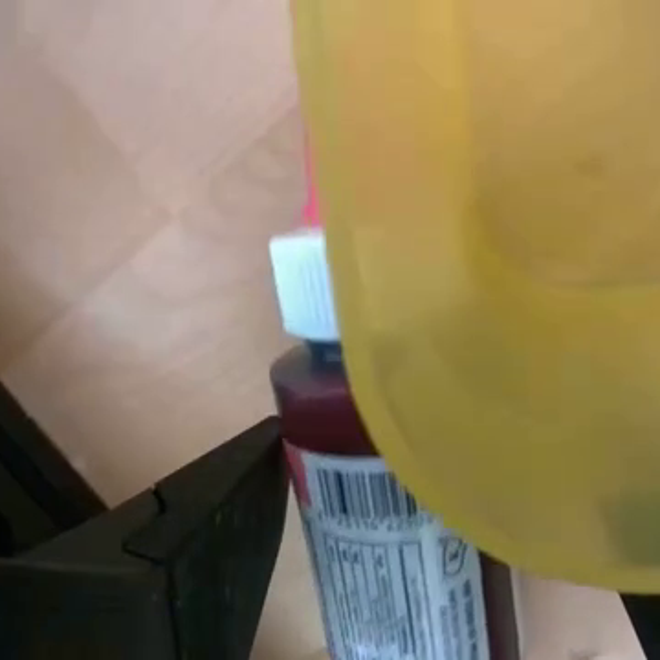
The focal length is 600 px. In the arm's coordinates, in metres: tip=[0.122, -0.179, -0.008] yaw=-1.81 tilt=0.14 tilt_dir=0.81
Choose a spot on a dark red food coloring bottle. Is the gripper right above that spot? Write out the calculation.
Dark red food coloring bottle: pixel (365, 495)
Where the gripper would land: (416, 440)
Error right in the image ~ -0.006 m
Error up in the image ~ 0.005 m (measured in the arm's xy plane; from this camera angle, the point appears below the landing spot)
Image right, in the arm's axes = (cos(yaw), sin(yaw)) = (cos(-1.81), sin(-1.81)) = (-0.237, -0.972)
Image up, in the arm's axes = (-sin(yaw), cos(yaw)) = (0.972, -0.237)
Move = error right * image right + error up * image up = -0.006 * (-0.237, -0.972) + 0.005 * (0.972, -0.237) = (0.006, 0.005) m
Target = tip + move = (0.122, -0.179) + (0.006, 0.005) = (0.128, -0.174) m
Length of the move = sqrt(0.006**2 + 0.005**2) = 0.008 m
Lined up (within 0.02 m)? 0.008 < 0.02, so yes
